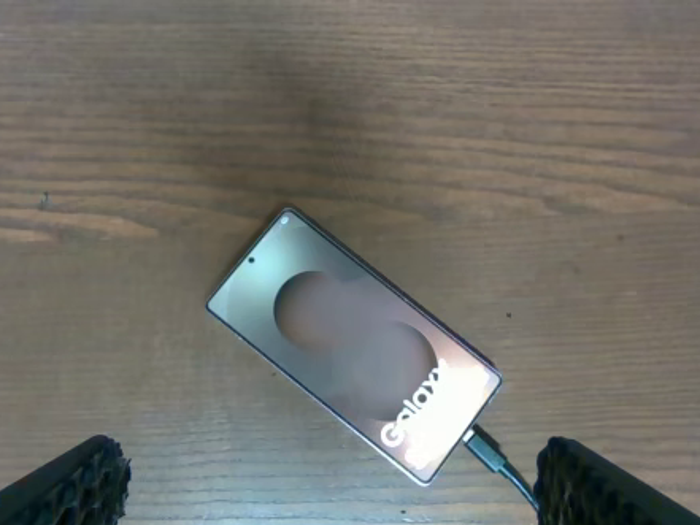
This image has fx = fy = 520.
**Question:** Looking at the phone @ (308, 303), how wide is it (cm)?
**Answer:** ~7.8 centimeters.

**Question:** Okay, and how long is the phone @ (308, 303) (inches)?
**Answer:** ~6.2 inches.

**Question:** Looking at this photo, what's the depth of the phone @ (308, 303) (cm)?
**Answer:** ~29.5 centimeters.

